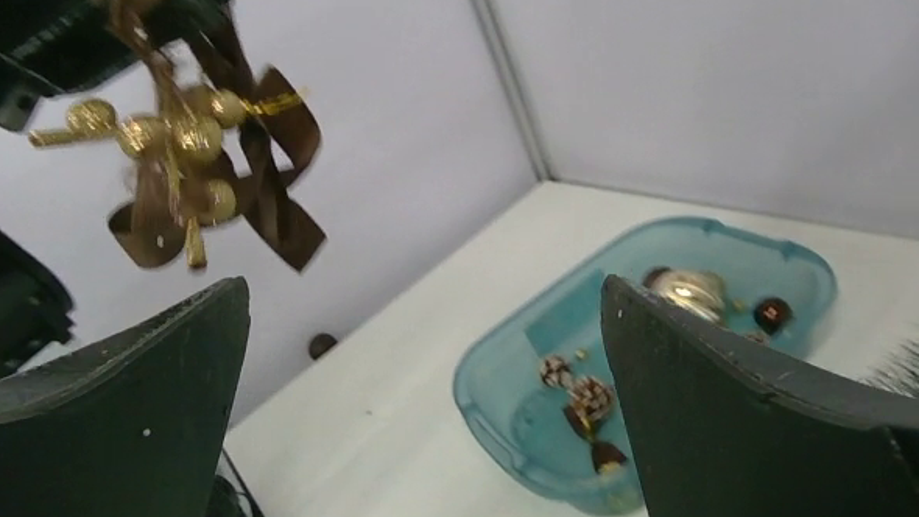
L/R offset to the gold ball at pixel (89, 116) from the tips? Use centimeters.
10.4 cm left.
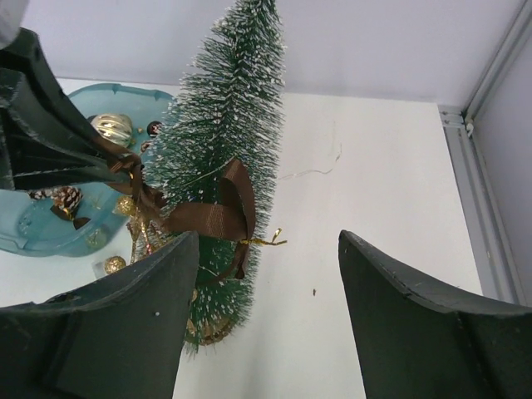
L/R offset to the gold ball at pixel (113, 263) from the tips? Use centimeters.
23.5 cm left.
